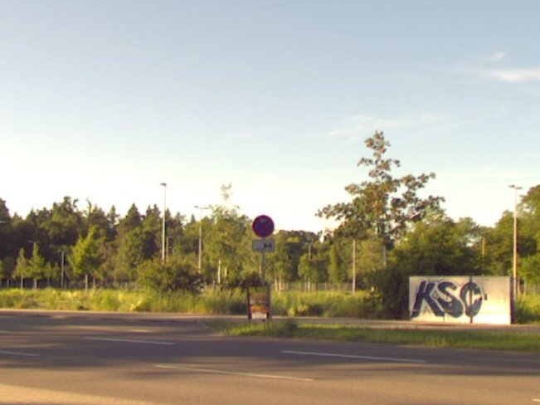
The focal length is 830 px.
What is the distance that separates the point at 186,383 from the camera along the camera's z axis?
11.4 m

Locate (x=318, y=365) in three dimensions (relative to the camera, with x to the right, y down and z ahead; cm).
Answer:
(79, 260, 1359)

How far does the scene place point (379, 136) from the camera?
29.6 m

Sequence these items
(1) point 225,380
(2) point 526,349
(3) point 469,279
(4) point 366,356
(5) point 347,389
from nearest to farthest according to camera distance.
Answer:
(5) point 347,389 < (1) point 225,380 < (4) point 366,356 < (2) point 526,349 < (3) point 469,279

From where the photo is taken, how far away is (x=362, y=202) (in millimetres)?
29548

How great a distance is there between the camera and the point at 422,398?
31.9 ft

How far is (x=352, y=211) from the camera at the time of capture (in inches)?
1163

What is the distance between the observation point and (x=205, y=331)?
2326 centimetres

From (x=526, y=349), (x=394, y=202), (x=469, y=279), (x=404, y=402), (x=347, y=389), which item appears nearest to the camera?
(x=404, y=402)

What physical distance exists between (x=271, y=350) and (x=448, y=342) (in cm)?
402

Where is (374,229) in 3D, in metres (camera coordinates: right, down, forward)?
(3.67, 0.96, 30.09)

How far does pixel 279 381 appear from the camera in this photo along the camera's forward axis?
11.3 m

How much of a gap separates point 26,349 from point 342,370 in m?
7.32

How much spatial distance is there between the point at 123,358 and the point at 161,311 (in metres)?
18.2

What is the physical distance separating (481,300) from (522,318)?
1252 millimetres

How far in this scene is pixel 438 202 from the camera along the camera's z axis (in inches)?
1166

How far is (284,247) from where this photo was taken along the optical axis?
71.5ft

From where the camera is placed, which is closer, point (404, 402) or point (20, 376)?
point (404, 402)

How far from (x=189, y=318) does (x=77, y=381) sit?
61.3 ft

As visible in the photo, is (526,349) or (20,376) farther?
(526,349)

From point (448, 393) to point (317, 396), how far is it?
1674 millimetres

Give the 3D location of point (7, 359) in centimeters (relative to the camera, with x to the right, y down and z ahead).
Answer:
(-476, 275, 1443)

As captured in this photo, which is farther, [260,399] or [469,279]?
[469,279]
